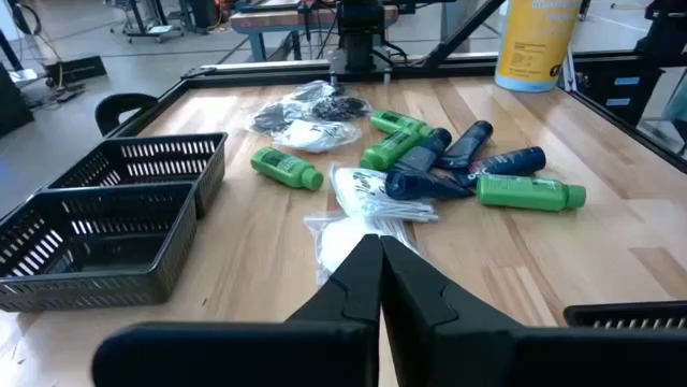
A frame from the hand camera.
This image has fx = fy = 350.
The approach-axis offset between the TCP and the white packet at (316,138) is 38.4 cm.
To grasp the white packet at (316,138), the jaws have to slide left.
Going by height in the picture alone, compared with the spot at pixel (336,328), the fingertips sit higher.
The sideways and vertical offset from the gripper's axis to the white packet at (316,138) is 5.3 cm to the left and 3.4 cm down.
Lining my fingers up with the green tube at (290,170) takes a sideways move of 7.6 cm to the left.
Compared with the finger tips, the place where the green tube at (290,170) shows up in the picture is higher.
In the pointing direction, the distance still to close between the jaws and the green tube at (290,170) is 29.6 cm.
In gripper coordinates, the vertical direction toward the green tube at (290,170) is down.
